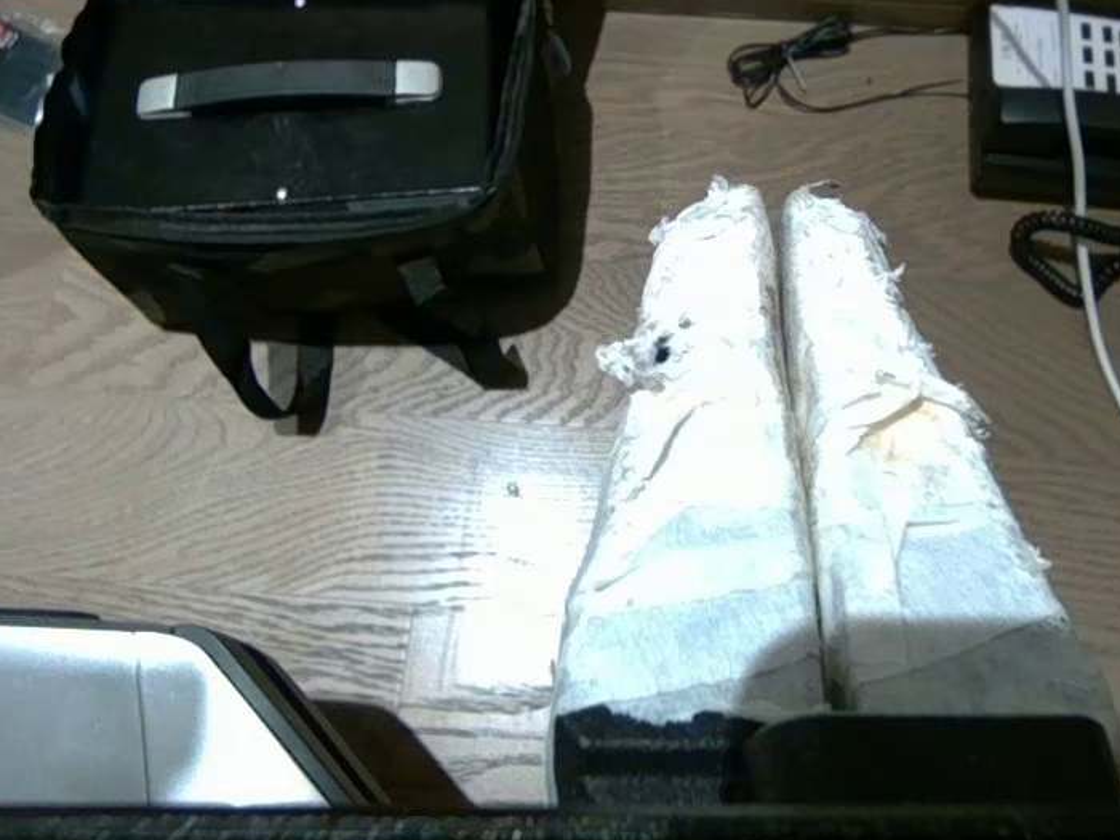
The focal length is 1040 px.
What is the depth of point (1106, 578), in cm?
72.5
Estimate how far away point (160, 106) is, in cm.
67.7
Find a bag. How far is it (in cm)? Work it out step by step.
Pixel: (284, 196)
Edge pixels: (62, 70), (548, 54)
Size in the image = sqrt((548 - 62)**2 + (70 - 54)**2) = 486 px
Real size ~ 32.2 cm
Depth = focal length * real size / size in the image = 1040 * 32.2 / 486 = 68.9 cm
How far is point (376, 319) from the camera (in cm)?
78.4
